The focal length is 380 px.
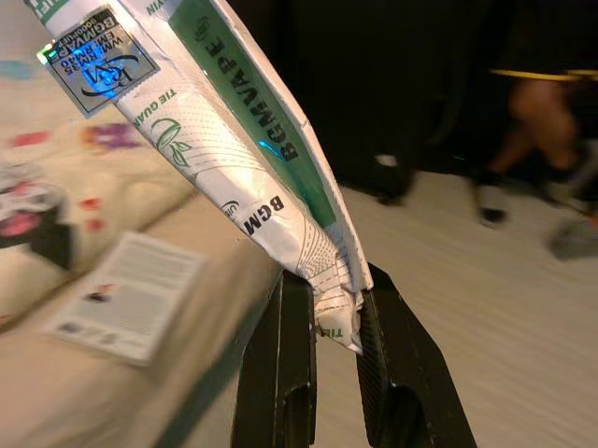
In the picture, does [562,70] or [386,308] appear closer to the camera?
[386,308]

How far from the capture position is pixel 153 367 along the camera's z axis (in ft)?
1.775

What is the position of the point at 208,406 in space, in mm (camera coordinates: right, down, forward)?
(-199, 410, 835)

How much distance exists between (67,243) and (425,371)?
60.0 cm

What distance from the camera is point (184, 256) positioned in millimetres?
624

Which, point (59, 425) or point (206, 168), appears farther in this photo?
point (59, 425)

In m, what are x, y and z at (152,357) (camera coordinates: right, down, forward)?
(-0.196, 0.183, 0.507)

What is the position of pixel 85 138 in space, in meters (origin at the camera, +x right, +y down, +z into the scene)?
(-0.391, -0.149, 0.694)

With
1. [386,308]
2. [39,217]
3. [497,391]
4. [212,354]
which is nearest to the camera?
[386,308]

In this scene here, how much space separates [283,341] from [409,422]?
0.027 metres

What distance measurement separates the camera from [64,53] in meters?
0.084

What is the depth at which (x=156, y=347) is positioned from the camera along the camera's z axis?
510mm

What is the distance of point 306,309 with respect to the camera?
77 mm

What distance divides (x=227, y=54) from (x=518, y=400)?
102.8 cm

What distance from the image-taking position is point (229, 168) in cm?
8.5

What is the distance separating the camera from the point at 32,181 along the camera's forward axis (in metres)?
0.584

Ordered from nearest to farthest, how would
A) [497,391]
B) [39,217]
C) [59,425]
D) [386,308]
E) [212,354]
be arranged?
1. [386,308]
2. [59,425]
3. [39,217]
4. [212,354]
5. [497,391]

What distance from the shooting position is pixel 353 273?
8.4 centimetres

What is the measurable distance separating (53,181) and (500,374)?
1.008 metres

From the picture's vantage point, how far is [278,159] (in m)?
0.091

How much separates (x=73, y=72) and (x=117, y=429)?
1.857 feet

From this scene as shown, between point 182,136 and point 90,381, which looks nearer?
point 182,136

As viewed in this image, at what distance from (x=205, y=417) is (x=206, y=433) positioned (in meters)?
0.031
